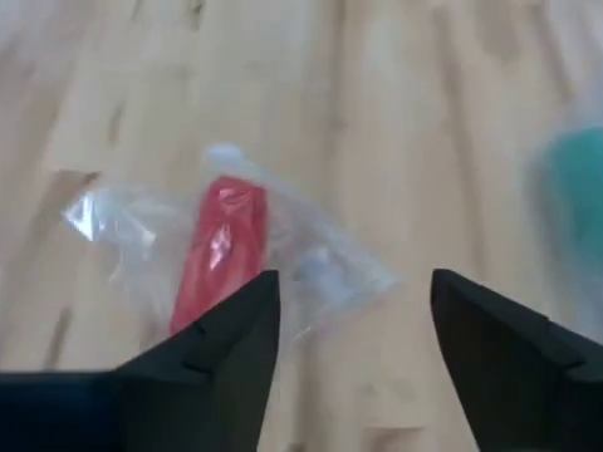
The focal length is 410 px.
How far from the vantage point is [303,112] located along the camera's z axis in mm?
327

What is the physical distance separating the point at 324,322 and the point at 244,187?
0.10 meters

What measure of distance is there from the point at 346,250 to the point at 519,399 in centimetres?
21.3

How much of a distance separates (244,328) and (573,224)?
0.965 feet

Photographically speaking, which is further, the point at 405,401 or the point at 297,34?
the point at 297,34

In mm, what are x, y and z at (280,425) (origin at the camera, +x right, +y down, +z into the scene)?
(-11, 113, 231)

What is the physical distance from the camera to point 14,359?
0.23 m

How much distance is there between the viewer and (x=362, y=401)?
0.24 metres

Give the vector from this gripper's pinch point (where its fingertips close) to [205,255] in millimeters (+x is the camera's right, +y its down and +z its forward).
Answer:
(-74, -1, 145)

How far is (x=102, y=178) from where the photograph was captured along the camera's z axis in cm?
28.6

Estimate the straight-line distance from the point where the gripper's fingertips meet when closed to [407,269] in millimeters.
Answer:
179

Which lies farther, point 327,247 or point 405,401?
point 327,247

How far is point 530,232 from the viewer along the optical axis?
11.74 inches

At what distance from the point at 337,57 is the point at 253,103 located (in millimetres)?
91

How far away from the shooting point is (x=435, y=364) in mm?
252

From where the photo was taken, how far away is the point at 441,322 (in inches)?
3.83

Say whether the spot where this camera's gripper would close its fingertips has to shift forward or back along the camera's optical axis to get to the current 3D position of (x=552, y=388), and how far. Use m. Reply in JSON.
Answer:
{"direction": "back", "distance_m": 0.050}

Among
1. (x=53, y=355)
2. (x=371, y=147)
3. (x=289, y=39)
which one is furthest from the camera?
(x=289, y=39)

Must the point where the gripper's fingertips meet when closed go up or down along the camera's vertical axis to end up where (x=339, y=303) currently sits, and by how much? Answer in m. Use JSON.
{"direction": "down", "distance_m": 0.031}

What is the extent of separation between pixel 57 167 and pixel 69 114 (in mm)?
45

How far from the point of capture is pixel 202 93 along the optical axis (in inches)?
12.79

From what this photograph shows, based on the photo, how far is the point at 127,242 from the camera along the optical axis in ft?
0.88

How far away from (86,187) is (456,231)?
26.1cm

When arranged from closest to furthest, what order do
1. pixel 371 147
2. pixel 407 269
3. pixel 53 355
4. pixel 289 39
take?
pixel 53 355 → pixel 407 269 → pixel 371 147 → pixel 289 39

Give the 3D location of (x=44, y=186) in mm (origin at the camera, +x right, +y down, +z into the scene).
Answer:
(-172, -26, 280)

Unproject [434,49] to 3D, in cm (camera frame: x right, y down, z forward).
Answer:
(12.3, -16.3, 37.0)
